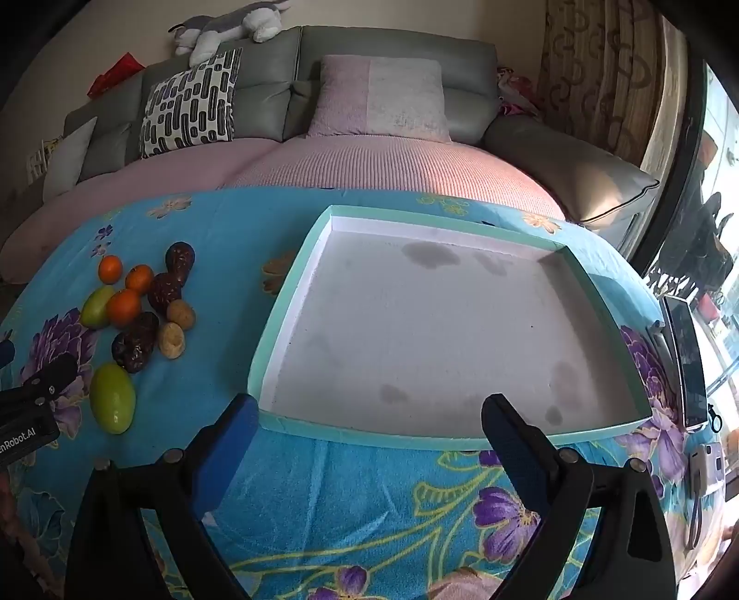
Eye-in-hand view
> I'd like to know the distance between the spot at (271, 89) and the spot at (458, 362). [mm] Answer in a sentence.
The actual distance between the spot at (271, 89) and the spot at (458, 362) is close to 1099 millimeters.
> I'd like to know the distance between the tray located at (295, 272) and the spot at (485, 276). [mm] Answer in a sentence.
The actual distance between the tray located at (295, 272) and the spot at (485, 276) is close to 183 millimeters.
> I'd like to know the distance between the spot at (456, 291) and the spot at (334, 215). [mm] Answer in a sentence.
The actual distance between the spot at (456, 291) and the spot at (334, 215) is close to 151 millimeters.
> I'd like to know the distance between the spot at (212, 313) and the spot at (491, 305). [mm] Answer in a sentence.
The actual distance between the spot at (212, 313) and the spot at (491, 305) is close to 245 millimeters.
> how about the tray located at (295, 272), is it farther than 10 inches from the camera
No.
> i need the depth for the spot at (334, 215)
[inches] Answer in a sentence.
Relative to the camera, the spot at (334, 215) sits at a depth of 11.4 inches.
